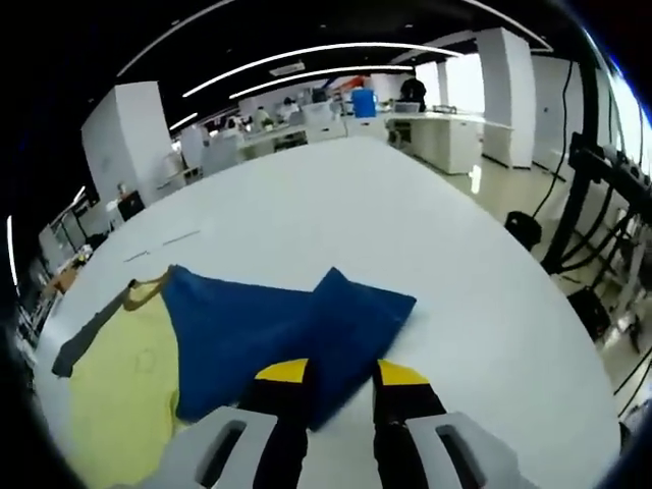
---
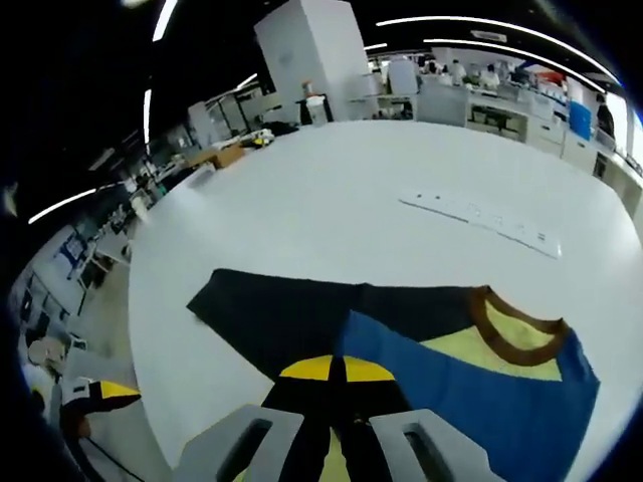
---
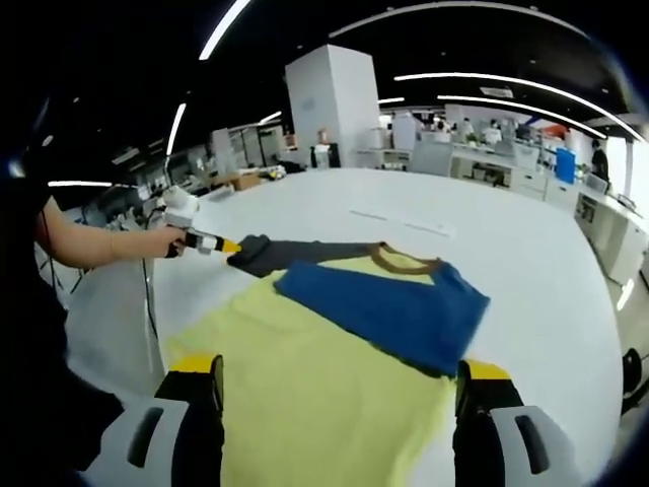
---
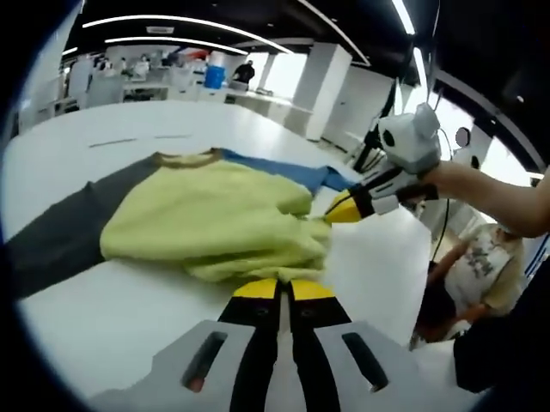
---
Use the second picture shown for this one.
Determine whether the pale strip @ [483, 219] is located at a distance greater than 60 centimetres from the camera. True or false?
false
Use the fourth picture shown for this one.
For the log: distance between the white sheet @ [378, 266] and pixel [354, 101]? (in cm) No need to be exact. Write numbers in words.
five hundred eighteen centimetres
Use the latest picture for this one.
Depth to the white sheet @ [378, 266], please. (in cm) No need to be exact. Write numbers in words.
twenty-two centimetres
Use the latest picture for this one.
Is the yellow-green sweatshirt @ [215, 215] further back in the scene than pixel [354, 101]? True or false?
false
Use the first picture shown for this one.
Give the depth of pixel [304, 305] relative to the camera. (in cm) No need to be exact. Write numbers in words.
eighteen centimetres
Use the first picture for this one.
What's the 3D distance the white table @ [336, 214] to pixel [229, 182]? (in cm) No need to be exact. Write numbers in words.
fifty centimetres
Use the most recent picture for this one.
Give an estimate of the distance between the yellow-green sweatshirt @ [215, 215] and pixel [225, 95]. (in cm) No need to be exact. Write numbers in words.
two hundred forty-six centimetres
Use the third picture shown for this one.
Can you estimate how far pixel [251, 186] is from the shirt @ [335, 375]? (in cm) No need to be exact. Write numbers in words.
one hundred thirty-two centimetres
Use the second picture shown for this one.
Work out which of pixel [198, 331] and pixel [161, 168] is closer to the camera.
pixel [198, 331]
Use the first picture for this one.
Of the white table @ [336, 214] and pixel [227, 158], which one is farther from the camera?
pixel [227, 158]
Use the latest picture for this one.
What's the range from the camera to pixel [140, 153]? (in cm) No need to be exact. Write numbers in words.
twenty-six centimetres
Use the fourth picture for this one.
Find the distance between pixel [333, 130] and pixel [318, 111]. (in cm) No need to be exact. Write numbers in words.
ninety-seven centimetres
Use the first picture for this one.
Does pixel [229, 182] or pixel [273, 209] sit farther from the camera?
pixel [229, 182]
